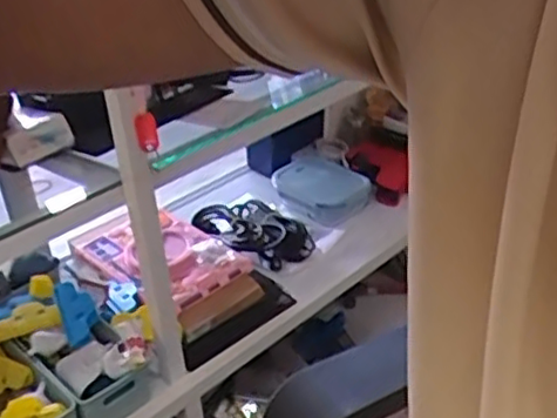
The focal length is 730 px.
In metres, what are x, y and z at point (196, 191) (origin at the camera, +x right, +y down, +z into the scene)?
(-0.161, -0.033, 1.436)

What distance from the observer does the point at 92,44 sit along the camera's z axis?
31.4 centimetres

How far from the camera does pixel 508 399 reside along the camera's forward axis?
9.06 inches

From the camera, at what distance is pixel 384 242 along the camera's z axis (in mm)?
1231

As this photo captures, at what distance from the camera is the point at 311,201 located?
1342 millimetres

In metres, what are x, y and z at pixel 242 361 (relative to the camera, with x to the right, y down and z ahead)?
(-0.053, 0.222, 1.068)

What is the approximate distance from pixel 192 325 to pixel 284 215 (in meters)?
0.326

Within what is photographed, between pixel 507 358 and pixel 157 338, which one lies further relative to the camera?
pixel 157 338

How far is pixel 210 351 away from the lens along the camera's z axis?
1041 mm

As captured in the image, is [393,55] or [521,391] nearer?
[521,391]

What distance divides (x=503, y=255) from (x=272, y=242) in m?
1.000

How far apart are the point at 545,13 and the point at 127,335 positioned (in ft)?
2.739

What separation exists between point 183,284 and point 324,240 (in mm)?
273

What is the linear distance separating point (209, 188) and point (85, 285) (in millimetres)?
480

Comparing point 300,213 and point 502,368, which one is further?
point 300,213

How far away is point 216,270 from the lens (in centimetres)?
112.8

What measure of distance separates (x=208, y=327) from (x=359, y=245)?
0.310 metres

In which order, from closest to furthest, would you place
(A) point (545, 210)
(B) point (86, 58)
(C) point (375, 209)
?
(A) point (545, 210) → (B) point (86, 58) → (C) point (375, 209)

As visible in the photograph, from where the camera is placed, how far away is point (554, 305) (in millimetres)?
217

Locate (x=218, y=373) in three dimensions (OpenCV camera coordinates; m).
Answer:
(-0.085, 0.235, 1.040)

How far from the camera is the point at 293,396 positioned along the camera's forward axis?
0.529 meters

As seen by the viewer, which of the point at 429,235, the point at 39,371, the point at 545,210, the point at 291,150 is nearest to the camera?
the point at 545,210

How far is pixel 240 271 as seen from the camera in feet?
3.758
